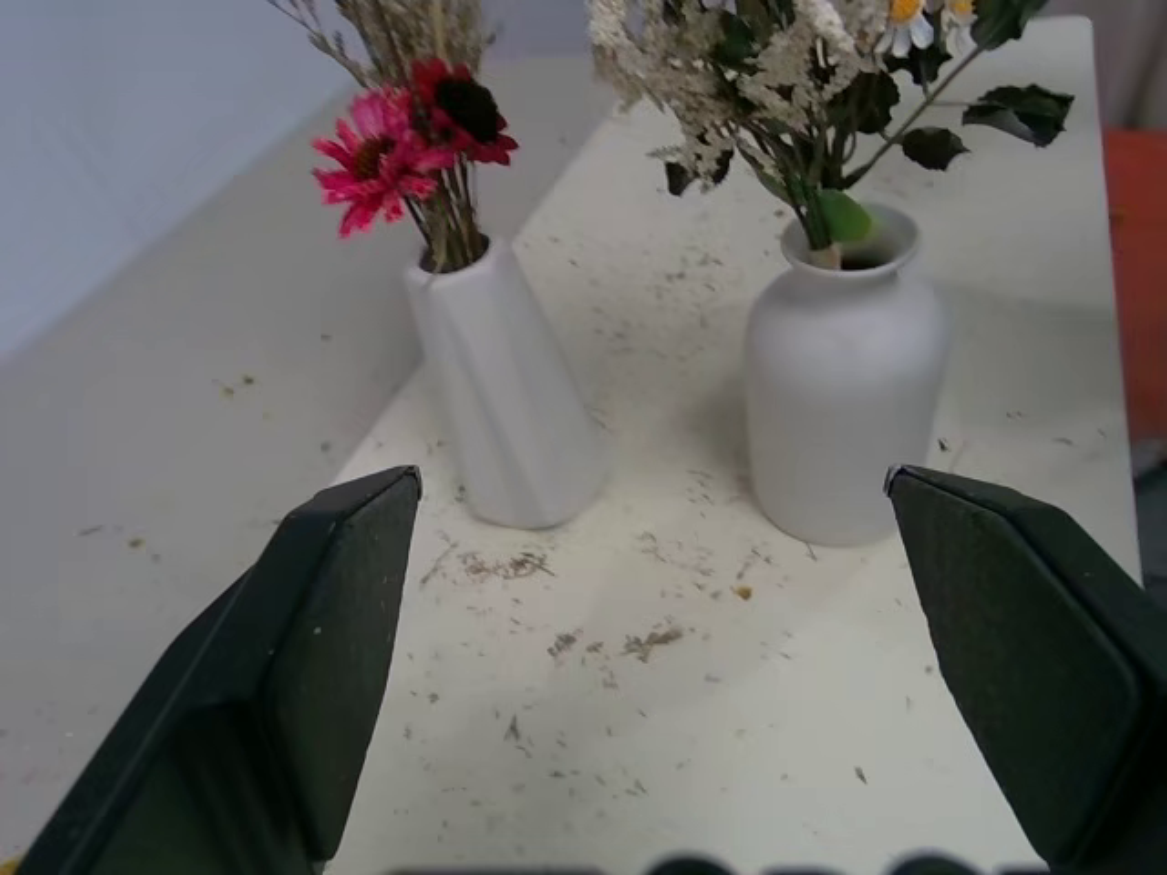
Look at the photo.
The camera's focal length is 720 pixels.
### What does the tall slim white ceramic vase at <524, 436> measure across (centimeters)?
about 5.7cm

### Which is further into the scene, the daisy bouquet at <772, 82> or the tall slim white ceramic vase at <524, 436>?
the tall slim white ceramic vase

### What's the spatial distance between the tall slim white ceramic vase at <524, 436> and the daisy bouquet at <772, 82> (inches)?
about 6.9in

